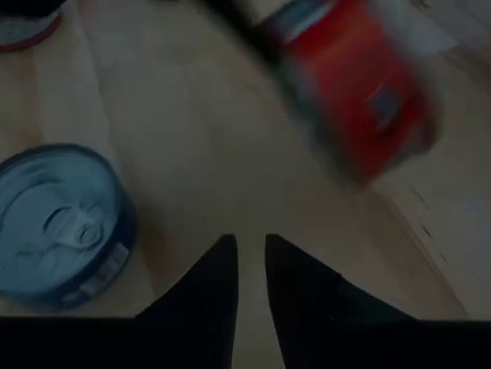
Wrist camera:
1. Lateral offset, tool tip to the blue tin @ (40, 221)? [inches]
left: 4 in
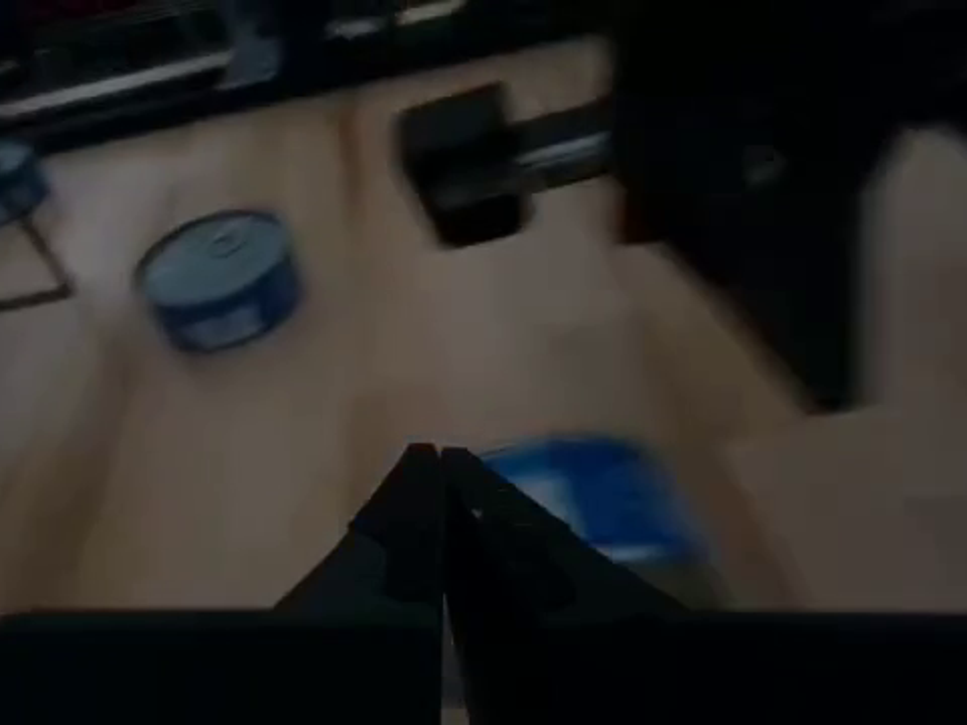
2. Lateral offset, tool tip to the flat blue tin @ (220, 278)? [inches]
left: 4 in
